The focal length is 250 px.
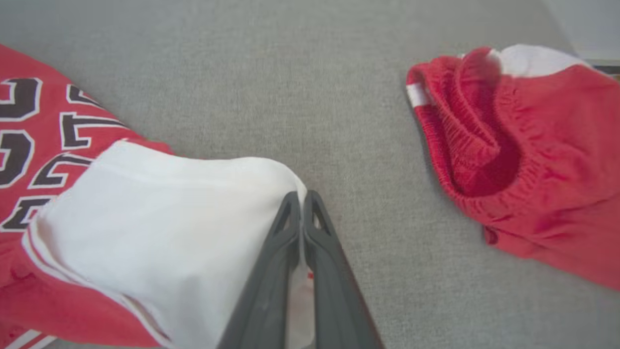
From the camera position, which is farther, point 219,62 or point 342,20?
point 342,20

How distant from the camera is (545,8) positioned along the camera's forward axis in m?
0.27

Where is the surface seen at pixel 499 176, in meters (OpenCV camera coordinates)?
(0.113, 0.001, 0.141)

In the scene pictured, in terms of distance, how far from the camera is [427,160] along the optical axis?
0.18 metres

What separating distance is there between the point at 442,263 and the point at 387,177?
68mm

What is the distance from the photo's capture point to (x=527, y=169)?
12.7 centimetres

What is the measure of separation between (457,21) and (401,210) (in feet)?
0.67

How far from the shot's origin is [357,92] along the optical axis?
196 mm

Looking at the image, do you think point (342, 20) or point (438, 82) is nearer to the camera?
point (438, 82)

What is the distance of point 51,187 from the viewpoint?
0.14m

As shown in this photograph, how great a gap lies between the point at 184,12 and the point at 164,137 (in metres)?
0.14

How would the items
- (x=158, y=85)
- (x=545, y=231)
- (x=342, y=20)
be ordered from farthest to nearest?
1. (x=342, y=20)
2. (x=158, y=85)
3. (x=545, y=231)

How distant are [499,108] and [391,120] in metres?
0.07

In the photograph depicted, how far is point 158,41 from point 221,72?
7.1 cm

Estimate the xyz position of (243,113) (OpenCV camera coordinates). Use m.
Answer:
(-0.050, -0.046, 0.186)

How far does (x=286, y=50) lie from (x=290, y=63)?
15 millimetres

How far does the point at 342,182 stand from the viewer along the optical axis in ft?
0.56

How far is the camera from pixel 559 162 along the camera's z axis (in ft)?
0.46

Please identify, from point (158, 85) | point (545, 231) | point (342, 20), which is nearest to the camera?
point (545, 231)

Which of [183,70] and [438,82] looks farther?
[183,70]

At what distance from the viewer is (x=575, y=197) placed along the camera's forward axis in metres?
0.13

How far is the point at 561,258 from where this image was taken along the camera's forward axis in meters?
0.15

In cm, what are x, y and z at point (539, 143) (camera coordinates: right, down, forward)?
(14.9, -2.0, 15.3)
